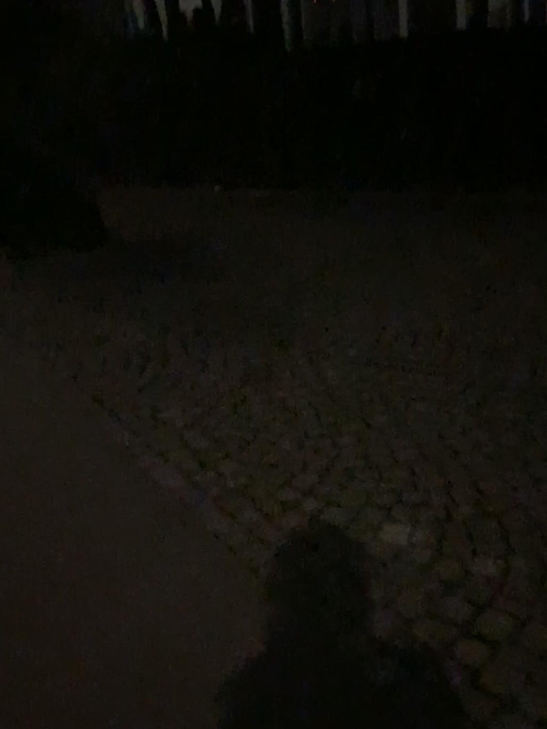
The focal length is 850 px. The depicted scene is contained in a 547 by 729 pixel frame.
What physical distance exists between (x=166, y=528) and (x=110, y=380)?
1.25 meters

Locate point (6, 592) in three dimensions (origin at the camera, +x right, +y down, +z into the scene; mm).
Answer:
(-712, 608, 2277)

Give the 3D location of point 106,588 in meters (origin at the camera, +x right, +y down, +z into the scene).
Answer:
(-0.44, 0.59, 2.23)

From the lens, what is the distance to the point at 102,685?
1913 millimetres

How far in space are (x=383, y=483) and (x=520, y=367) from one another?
109 cm

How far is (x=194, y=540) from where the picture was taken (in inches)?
94.9

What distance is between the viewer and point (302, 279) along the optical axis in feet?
16.1

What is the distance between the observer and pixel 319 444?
9.55 ft

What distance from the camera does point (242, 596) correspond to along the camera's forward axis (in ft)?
7.09

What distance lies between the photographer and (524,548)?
2.25 meters

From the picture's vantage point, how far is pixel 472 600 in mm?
2077

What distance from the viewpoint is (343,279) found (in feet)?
15.9

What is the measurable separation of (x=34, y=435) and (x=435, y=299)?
86.7 inches

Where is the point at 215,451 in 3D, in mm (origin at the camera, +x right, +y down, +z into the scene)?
(-200, 299, 2908)

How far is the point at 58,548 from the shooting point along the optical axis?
2435 millimetres
